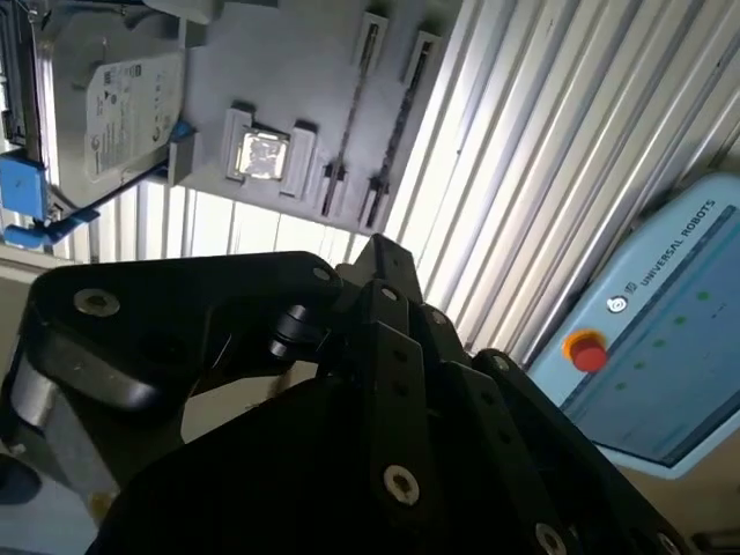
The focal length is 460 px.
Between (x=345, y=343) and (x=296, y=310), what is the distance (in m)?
0.015

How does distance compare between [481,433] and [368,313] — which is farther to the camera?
[368,313]

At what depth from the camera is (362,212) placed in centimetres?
36.1

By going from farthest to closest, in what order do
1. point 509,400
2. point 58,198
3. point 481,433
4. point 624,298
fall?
point 624,298, point 58,198, point 509,400, point 481,433

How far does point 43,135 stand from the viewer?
20.0 centimetres

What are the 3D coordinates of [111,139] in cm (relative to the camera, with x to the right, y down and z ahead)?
(-14.1, -7.5, 24.8)

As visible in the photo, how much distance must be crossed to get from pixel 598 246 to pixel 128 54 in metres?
0.372

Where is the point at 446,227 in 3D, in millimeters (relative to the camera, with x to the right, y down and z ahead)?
(66, -42, 387)

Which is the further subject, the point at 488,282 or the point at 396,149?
the point at 488,282

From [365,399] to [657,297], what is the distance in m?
0.393

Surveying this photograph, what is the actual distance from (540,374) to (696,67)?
27.0cm

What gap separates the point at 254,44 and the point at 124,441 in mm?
309

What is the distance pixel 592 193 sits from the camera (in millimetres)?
370

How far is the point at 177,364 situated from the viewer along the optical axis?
0.229 feet

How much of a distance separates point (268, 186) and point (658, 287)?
1.078 feet

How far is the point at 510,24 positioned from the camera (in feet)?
1.016

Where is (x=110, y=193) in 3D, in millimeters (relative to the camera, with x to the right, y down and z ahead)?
(-152, -49, 266)

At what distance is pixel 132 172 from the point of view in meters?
0.283

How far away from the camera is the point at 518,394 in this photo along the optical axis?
0.108 m

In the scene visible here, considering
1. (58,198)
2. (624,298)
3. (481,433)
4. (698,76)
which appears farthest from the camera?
(624,298)

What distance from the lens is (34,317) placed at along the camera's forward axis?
6.6 centimetres

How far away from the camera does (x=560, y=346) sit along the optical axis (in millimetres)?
408
